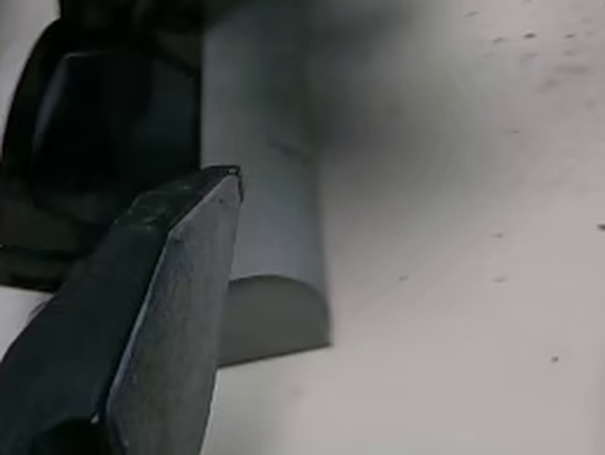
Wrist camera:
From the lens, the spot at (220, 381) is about 7.3 inches away.
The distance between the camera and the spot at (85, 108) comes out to 8.0 inches.
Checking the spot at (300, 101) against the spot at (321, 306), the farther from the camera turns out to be the spot at (300, 101).
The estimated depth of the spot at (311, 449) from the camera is 6.8 inches.
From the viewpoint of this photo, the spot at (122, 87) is 8.2 inches away.
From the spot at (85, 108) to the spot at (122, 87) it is 0.4 inches.
